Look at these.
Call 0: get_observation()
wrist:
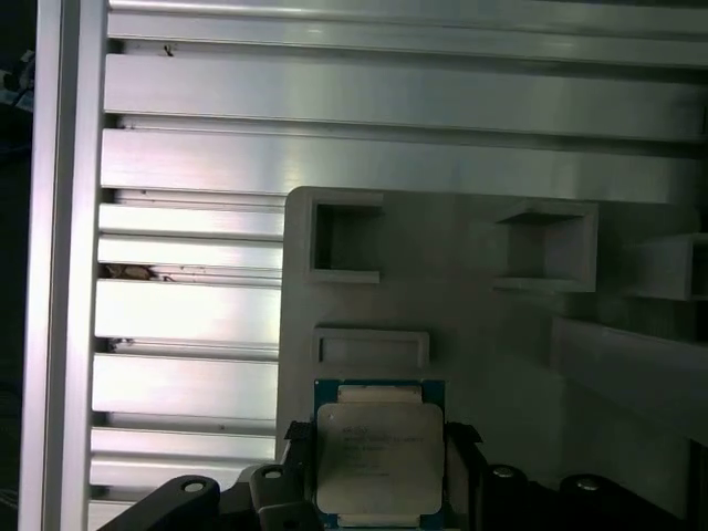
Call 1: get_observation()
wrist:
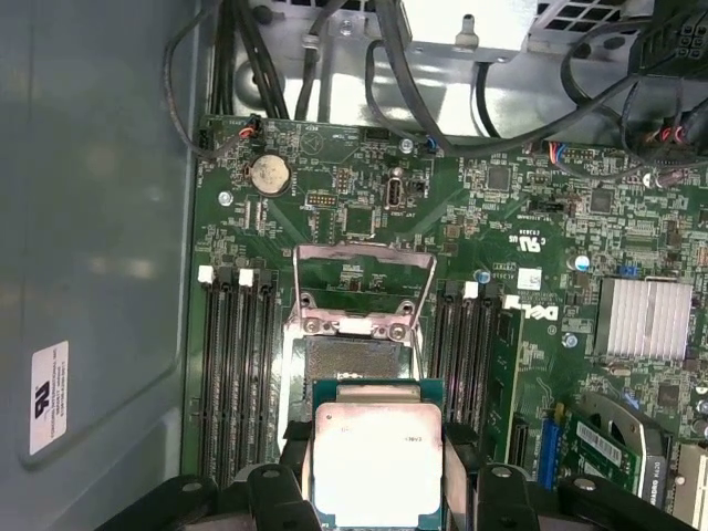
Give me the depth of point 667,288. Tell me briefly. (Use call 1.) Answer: I'd say 23.6 centimetres.
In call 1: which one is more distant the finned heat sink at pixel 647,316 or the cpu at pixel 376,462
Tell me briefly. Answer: The finned heat sink is deeper.
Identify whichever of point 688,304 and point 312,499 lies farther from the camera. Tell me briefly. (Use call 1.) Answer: Point 688,304.
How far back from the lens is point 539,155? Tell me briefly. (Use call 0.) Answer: It's roughly 22.9 centimetres from the lens.
